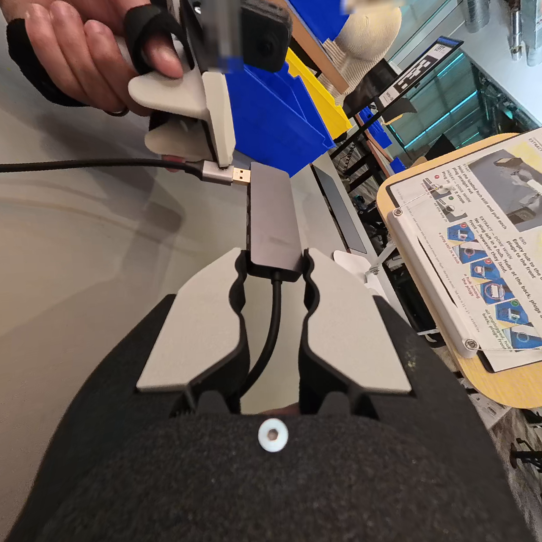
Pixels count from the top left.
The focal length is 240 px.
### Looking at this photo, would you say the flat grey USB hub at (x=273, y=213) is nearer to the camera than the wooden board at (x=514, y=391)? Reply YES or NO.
YES.

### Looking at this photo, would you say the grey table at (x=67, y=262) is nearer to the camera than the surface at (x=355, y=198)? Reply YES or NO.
YES.

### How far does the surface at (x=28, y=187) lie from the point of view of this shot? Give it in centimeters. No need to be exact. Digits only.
17

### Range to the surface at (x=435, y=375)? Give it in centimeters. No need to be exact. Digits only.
6

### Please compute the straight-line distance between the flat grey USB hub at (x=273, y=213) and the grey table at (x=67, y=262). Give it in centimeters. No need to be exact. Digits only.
14

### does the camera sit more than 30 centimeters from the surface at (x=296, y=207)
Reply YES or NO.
YES.

